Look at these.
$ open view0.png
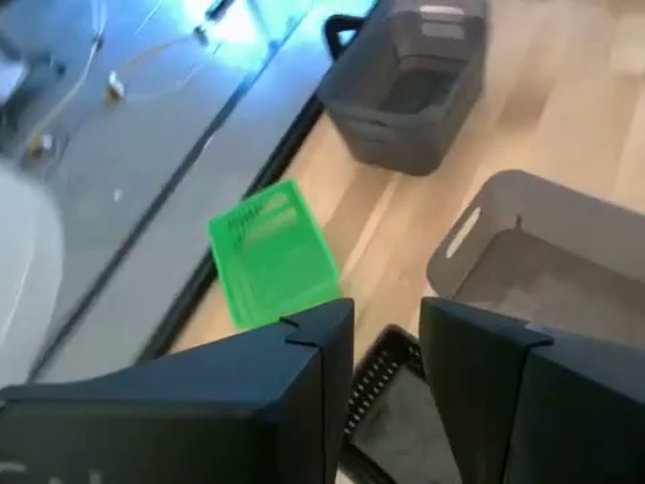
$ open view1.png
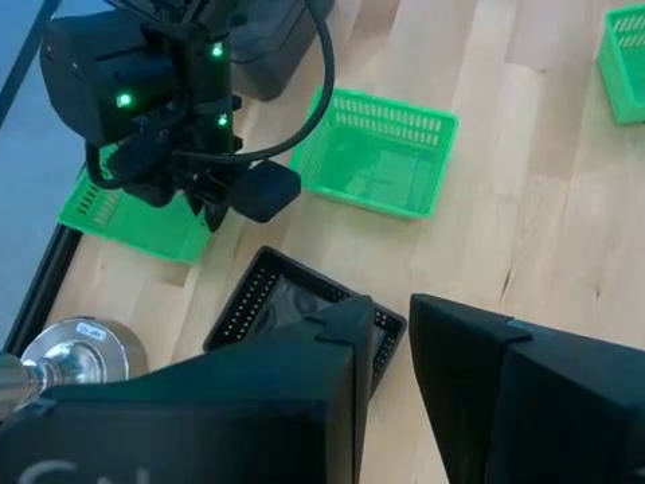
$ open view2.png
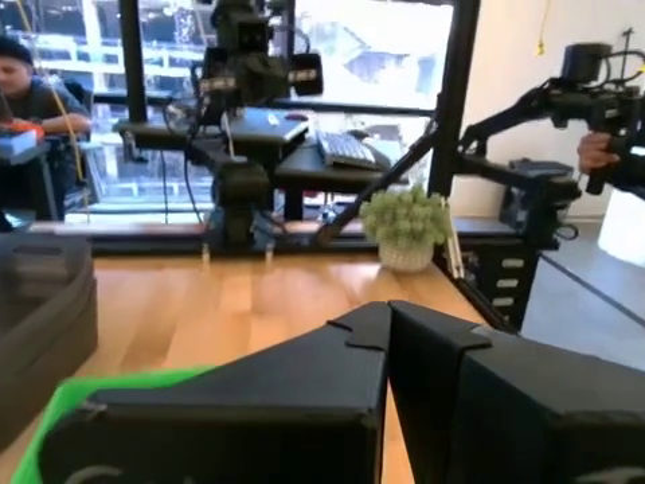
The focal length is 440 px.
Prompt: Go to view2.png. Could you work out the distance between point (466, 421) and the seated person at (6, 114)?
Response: Looks like 2279 millimeters.

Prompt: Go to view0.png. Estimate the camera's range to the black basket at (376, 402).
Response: Looks like 371 millimeters.

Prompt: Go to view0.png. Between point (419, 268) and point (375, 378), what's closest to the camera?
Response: Point (375, 378) is closer to the camera.

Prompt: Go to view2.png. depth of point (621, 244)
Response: 2734 millimeters, roughly.

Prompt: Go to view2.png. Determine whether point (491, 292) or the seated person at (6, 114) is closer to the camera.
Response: Point (491, 292) is the nearer one.

